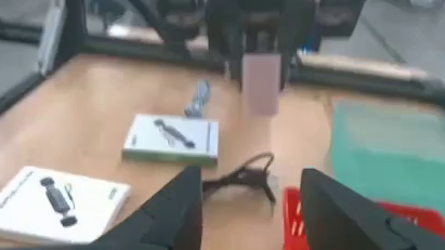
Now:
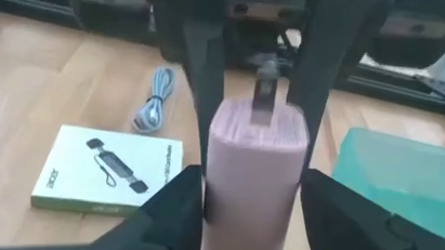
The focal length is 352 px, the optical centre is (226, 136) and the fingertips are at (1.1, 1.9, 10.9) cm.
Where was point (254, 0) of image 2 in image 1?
[254, 14]
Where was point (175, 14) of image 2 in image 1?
[218, 22]
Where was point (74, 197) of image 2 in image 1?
[149, 149]
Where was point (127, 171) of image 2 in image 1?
[181, 137]
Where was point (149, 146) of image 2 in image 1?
[196, 124]
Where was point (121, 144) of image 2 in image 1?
[177, 123]
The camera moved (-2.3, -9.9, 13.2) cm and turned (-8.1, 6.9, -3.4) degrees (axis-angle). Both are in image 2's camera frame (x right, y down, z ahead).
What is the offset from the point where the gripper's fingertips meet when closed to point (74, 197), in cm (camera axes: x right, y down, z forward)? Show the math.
Match in image 1: (149, 149)
Lens distortion: small
Without the rotation = (149, 149) rotated by (8.1, -6.9, 3.4) degrees = (103, 93)
Parallax in y = 93 − 197 = -104 px
Pixels from centre = 93 − 136 = -43 px
Depth = (focal length × move down − pixels from centre × move ahead) / parallax = (352 × (-9.9) − (-43) × 13.2) / (-104) = (-3484.8 − (-567.6)) / (-104) = -2917.2 / (-104) = 28.0 cm
Right of the camera = (x − centre x) × depth / focal length = (74 − 226) × 28.0 / 352 = -12.1 cm
Down from the camera = (y − centre y) × depth / focal length = (197 − 136) × 28.0 / 352 = 4.9 cm
Offset = (right, down, depth) − fingertips = (-12.1, 4.9, 28.0) − (1.1, 1.9, 10.9) = (-13.2, 3.0, 17.1) cm
Between the fingers? no
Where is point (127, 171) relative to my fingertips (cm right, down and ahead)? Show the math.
Match in image 1: (181, 137)
Lens distortion: small
Without the rotation = (181, 137) rotated by (8.1, -6.9, 3.4) degrees = (138, 82)
Parallax in y = 82 − 171 = -89 px
Pixels from centre = 82 − 136 = -54 px
Depth = (focal length × move down − pixels from centre × move ahead) / parallax = (352 × (-9.9) − (-54) × 13.2) / (-89) = (-3484.8 − (-712.8)) / (-89) = -2772 / (-89) = 31.1 cm
Right of the camera = (x − centre x) × depth / focal length = (127 − 226) × 31.1 / 352 = -8.7 cm
Down from the camera = (y − centre y) × depth / focal length = (171 − 136) × 31.1 / 352 = 3.1 cm
Offset = (right, down, depth) − fingertips = (-8.7, 3.1, 31.1) − (1.1, 1.9, 10.9) = (-9.8, 1.2, 20.2) cm
Between the fingers? no
